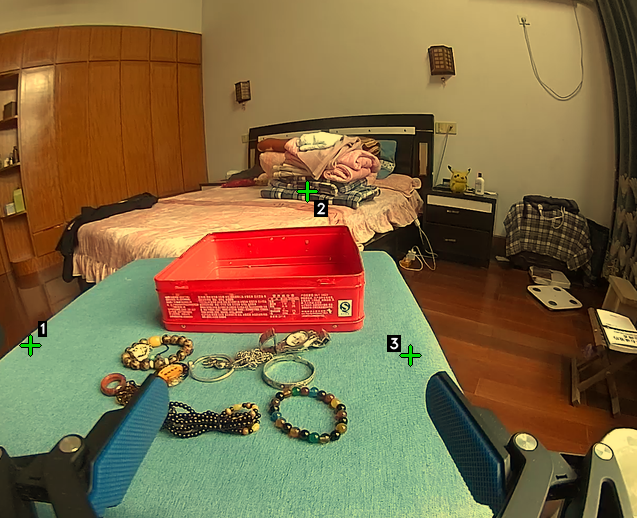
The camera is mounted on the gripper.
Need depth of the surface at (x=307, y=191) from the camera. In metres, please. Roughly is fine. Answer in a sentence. In camera coordinates, the surface at (x=307, y=191) has a depth of 1.6 metres.
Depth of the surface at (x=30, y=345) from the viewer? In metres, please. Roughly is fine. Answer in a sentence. From the viewpoint of this photo, the surface at (x=30, y=345) is 0.3 metres away.
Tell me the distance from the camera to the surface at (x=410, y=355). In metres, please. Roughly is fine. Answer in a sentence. In camera coordinates, the surface at (x=410, y=355) has a depth of 0.3 metres.
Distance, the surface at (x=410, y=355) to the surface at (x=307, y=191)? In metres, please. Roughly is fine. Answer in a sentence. The Euclidean distance from the surface at (x=410, y=355) to the surface at (x=307, y=191) measures 1.4 metres.
